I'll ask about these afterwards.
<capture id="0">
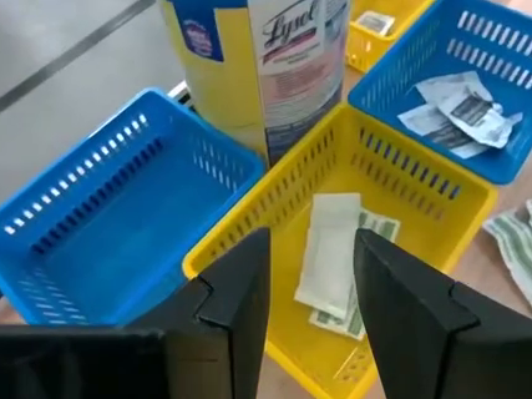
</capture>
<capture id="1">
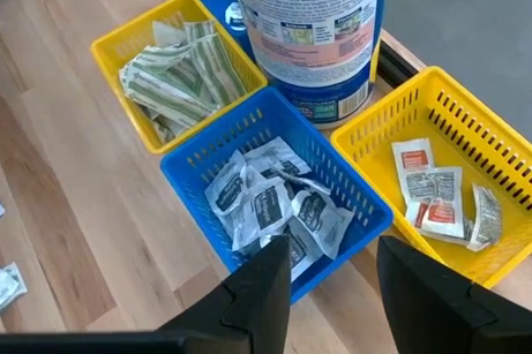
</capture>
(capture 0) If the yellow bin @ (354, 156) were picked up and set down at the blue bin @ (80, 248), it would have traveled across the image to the left.
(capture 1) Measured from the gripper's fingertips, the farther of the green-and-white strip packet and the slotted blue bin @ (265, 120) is the green-and-white strip packet.
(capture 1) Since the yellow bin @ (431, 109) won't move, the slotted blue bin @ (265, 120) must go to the right in the image to meet it.
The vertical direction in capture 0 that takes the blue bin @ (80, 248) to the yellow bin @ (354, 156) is up.
